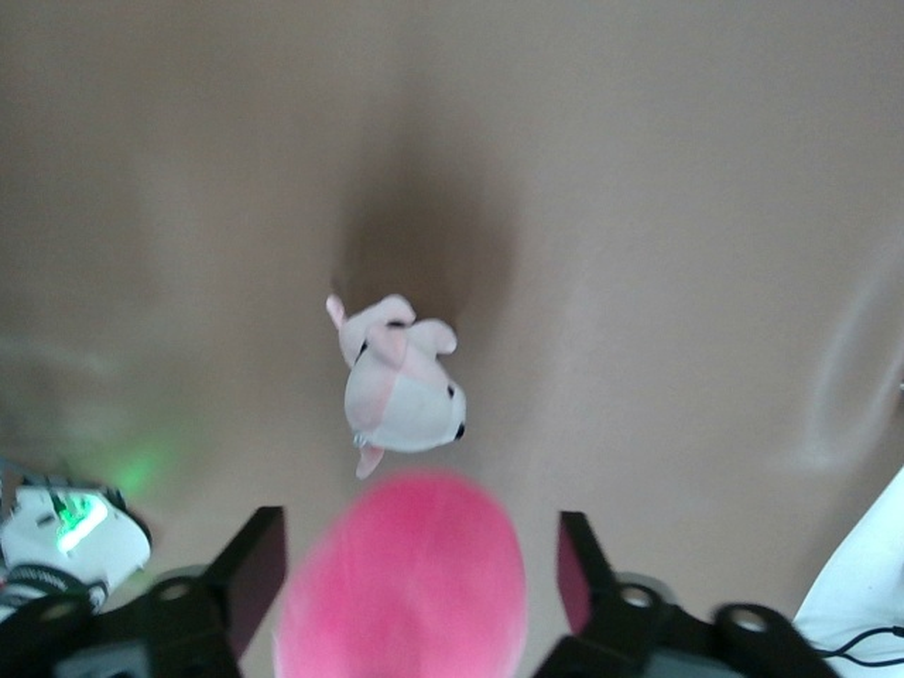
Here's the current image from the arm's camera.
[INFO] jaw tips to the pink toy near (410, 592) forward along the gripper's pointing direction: 6 centimeters
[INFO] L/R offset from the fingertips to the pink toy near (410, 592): 1 centimeter to the left
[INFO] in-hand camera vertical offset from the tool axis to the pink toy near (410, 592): 5 centimeters down
